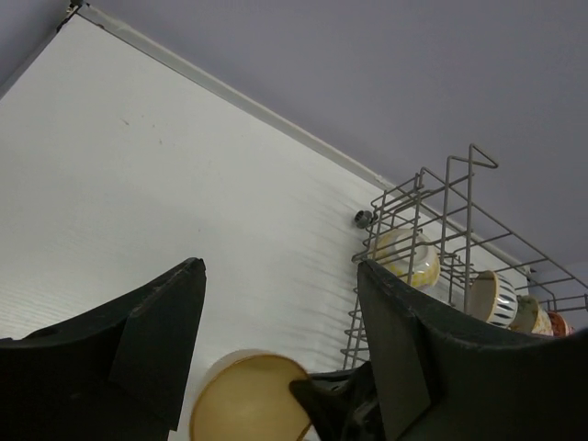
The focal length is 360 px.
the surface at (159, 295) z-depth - 10.0 cm
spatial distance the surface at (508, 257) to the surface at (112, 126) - 88.9 cm
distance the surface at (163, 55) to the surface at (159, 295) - 60.3 cm
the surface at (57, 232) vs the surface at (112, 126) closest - the surface at (57, 232)
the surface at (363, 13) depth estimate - 48.5 cm
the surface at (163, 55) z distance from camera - 59.0 cm
